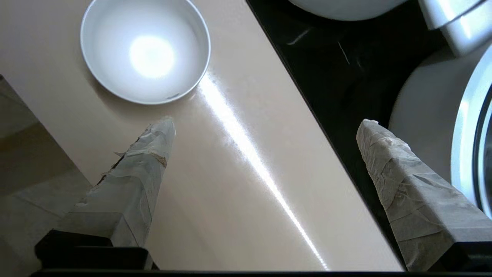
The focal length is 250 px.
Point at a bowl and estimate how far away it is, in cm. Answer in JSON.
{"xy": [146, 37], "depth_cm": 28.1}
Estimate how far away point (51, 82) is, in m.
0.27
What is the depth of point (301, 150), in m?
0.35
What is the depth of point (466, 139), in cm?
27.0
